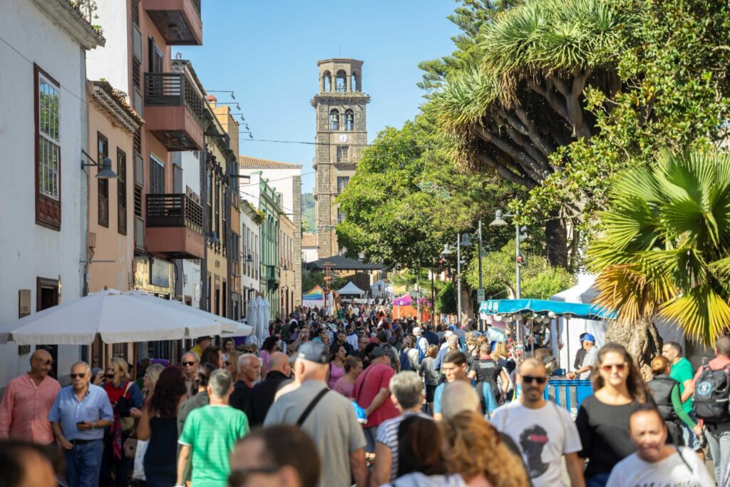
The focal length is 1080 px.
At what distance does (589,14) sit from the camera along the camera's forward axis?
2314cm

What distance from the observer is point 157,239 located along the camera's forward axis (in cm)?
2519

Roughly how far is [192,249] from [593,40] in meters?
10.7

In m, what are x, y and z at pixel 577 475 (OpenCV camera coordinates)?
(1.25, 1.37, 6.32)

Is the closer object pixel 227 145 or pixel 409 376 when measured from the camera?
pixel 409 376

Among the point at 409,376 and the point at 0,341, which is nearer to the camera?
the point at 409,376

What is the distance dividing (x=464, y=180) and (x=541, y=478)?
35812 millimetres

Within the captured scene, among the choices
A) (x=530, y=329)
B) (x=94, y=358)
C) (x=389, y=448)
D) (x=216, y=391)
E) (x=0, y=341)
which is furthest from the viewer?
(x=530, y=329)

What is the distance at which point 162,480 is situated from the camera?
8.35 meters

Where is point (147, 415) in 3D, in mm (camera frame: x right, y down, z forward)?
(-1752, 1386, 8688)

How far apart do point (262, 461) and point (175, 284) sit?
87.8 ft

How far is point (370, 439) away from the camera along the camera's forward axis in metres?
11.0

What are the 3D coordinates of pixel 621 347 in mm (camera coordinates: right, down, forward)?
(1662, 675, 6980)

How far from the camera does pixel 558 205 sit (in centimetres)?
2255

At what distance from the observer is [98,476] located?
10.2 m

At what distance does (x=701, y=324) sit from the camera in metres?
12.8

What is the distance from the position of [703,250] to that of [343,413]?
316 inches

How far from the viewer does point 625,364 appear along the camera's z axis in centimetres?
680

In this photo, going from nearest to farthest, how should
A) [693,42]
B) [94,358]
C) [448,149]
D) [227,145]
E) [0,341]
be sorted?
[0,341], [693,42], [94,358], [448,149], [227,145]

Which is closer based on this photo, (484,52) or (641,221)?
(641,221)

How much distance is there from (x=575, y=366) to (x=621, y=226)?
4.93m

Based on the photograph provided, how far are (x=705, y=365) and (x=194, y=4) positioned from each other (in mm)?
20831

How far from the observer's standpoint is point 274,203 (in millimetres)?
64812
